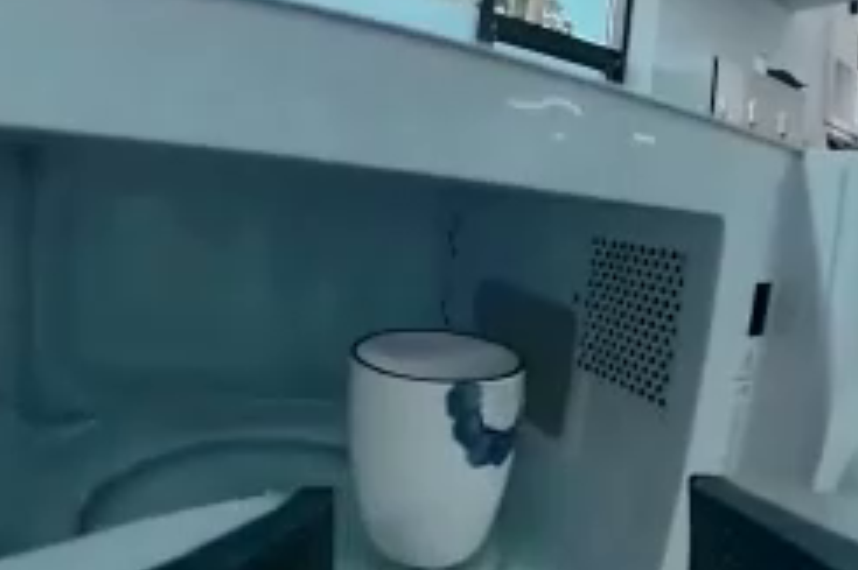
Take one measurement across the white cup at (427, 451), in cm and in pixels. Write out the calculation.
Actual size ≈ 6.9 cm
Opposite edges: (348, 451), (513, 451)
Size in pixels = 513 − 348 = 165 px
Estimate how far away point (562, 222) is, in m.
0.27
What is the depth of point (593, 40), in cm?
289.4
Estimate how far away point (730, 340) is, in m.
0.19
